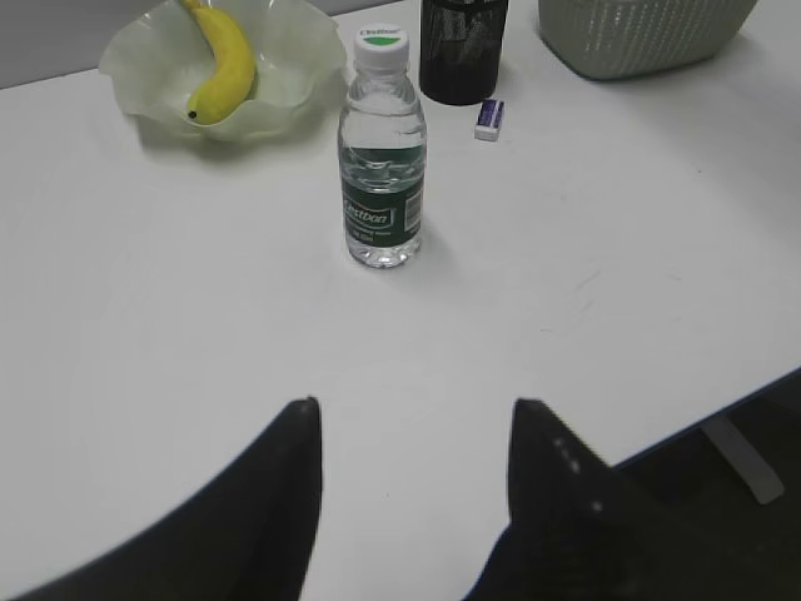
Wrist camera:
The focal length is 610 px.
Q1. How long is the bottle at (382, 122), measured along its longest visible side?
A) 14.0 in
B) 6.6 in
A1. B

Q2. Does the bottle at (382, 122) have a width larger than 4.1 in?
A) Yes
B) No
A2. B

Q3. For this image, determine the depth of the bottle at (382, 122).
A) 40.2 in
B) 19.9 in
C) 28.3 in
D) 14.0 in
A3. D

